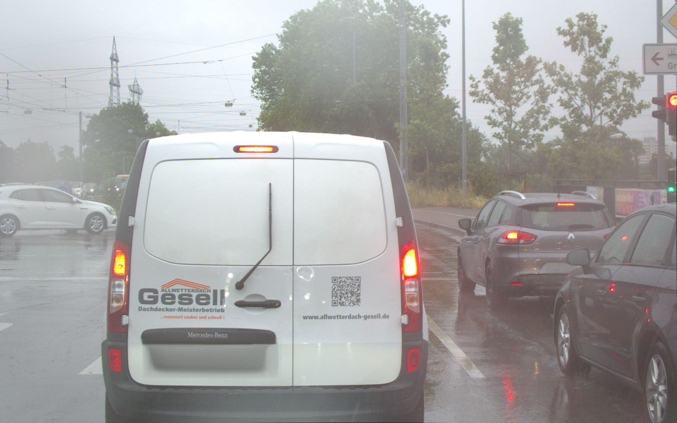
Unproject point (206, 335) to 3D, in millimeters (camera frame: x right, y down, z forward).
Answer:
(-662, 647, 6145)

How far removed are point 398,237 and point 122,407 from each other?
5.41ft

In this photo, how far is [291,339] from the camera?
20.2 ft

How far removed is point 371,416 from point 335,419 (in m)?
0.18

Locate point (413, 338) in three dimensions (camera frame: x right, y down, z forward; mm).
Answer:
(396, 669, 6223)

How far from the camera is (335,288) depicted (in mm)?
6165

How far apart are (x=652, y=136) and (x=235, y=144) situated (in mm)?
18556

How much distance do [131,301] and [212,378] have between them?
0.57 m

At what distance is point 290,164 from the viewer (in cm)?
625

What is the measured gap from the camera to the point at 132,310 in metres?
6.20

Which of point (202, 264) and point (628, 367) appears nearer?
point (202, 264)

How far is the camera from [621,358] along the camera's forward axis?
6.50 metres

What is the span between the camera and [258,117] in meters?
6.16

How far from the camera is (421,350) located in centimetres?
623

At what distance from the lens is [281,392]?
611 centimetres

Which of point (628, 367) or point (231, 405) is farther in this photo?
point (628, 367)

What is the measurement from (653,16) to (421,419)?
1865 centimetres

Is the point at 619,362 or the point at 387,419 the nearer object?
the point at 387,419

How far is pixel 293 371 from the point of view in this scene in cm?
614

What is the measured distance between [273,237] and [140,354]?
35.6 inches

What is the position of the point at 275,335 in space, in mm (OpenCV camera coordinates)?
(-307, 648, 6126)
